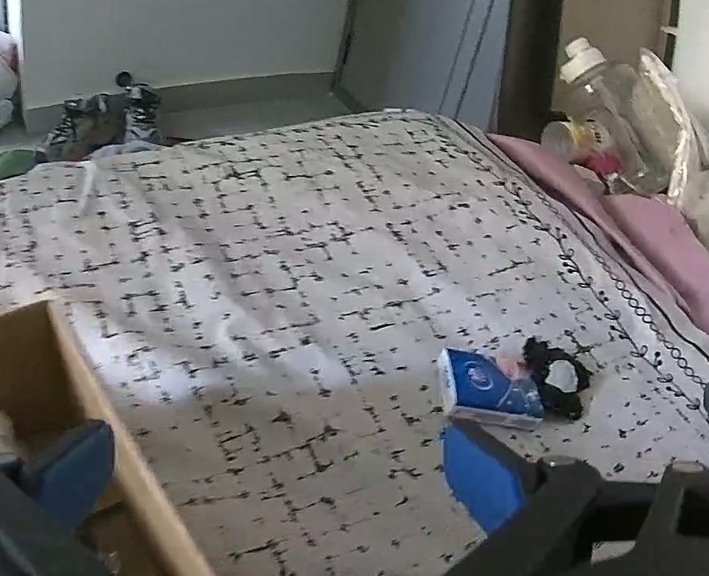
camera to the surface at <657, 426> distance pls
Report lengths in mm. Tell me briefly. About 421 mm.
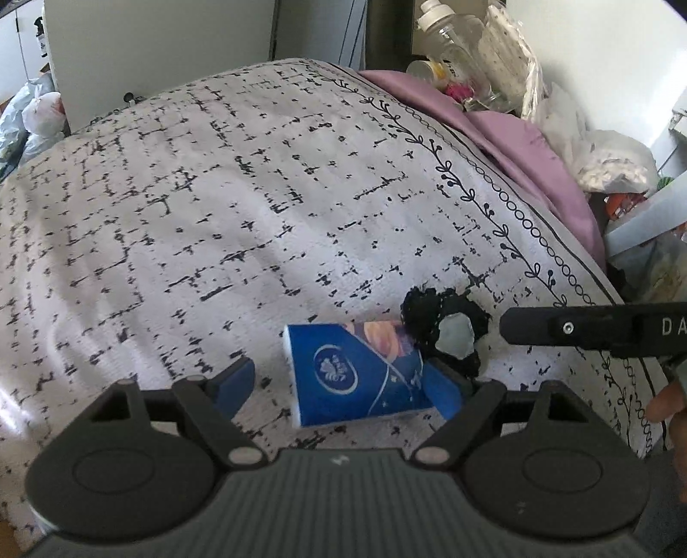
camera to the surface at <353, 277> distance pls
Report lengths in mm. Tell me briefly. About 200 mm.
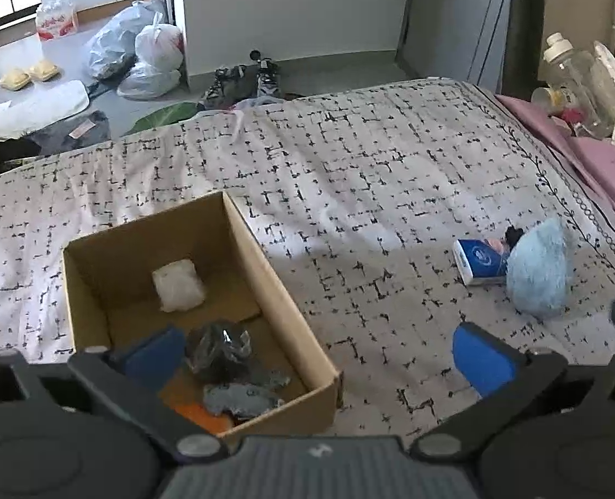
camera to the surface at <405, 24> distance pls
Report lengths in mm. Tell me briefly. About 1564 mm.
